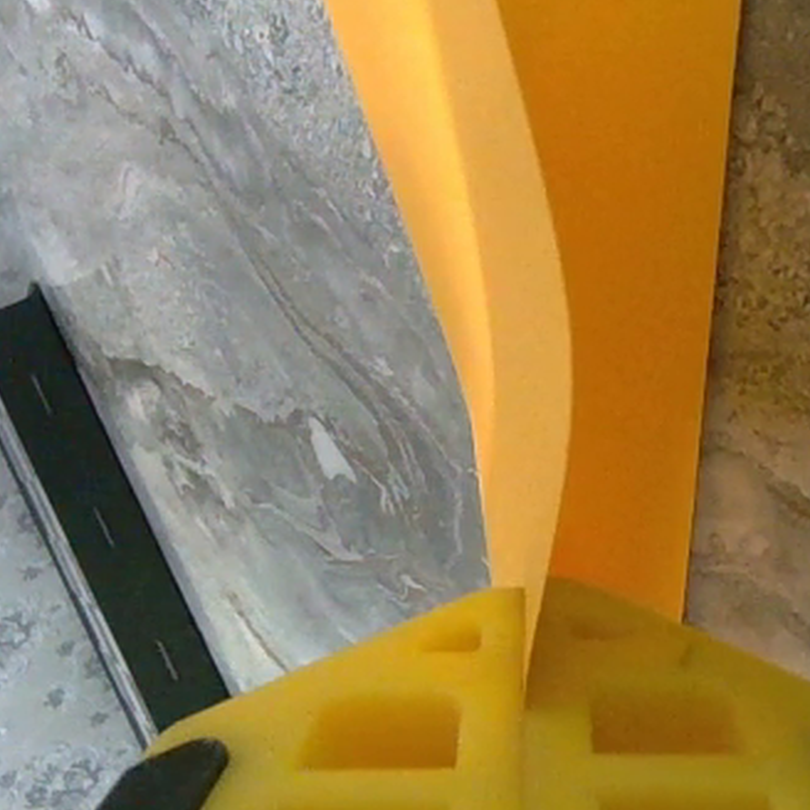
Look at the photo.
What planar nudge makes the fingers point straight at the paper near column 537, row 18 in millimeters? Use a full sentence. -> The alignment correction needed for the paper near column 537, row 18 in the tool frame is 1 mm right and 52 mm up.
